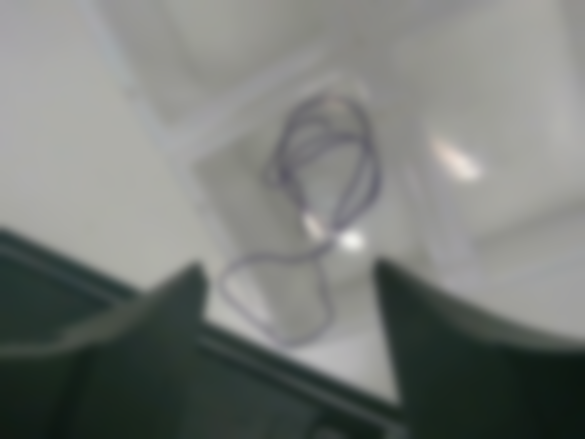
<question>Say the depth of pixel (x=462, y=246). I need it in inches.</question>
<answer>Around 7.3 inches.</answer>
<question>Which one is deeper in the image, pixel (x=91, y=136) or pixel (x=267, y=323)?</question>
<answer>Pixel (x=91, y=136).</answer>
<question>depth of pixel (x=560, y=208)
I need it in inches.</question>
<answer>Around 9.4 inches.</answer>
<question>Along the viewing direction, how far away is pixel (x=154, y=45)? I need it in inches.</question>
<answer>Around 8.5 inches.</answer>
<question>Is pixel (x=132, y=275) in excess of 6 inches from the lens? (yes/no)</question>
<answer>Yes.</answer>
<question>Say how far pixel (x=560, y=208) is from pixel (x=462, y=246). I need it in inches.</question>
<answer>Around 4.3 inches.</answer>
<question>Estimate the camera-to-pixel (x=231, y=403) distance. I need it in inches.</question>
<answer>Around 14.4 inches.</answer>
